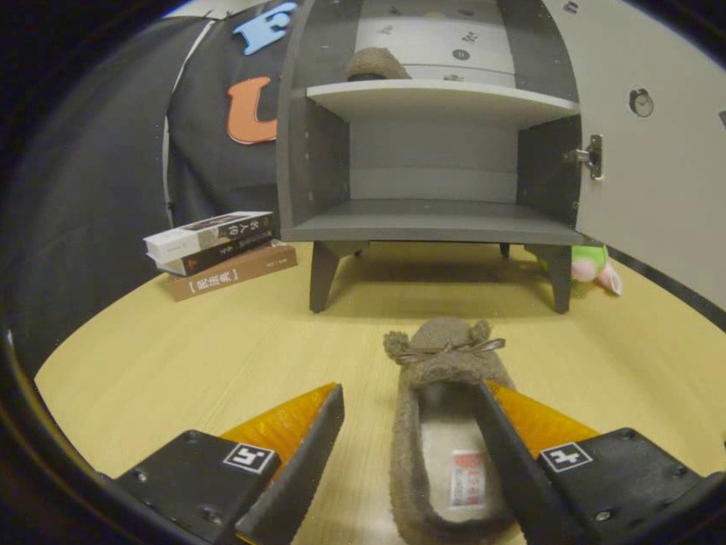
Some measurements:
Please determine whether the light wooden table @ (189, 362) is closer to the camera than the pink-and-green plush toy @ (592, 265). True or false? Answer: True
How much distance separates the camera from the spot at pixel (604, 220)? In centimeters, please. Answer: Roughly 20.3 centimeters.
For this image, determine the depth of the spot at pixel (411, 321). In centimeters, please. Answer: About 33.0 centimeters.
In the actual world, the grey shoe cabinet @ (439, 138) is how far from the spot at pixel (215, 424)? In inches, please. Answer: About 22.5 inches, straight-line.
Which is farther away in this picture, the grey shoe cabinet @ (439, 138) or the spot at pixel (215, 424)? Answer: The grey shoe cabinet @ (439, 138) is further away.
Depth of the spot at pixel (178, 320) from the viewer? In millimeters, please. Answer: Looks like 370 millimeters.
